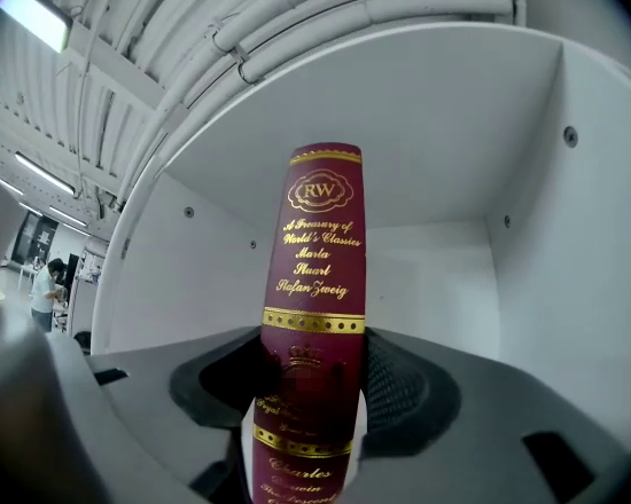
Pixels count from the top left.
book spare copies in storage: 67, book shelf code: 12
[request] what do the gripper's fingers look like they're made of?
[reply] they look like they're made of dark plastic or rubber.
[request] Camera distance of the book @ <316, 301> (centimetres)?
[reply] 7.8
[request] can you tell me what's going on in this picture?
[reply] a gripper is around a dark red book with gold lettering in front of an open white compartment, with a person standing in the background on the left under exposed pipes and ceiling lights.
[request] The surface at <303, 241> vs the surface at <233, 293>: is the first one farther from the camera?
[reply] No.
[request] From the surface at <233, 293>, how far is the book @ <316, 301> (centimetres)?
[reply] 24.0
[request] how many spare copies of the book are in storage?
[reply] there are 67 spare copies of the book in storage.
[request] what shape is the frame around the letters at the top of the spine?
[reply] it's a roughly oval frame with a scalloped edge.
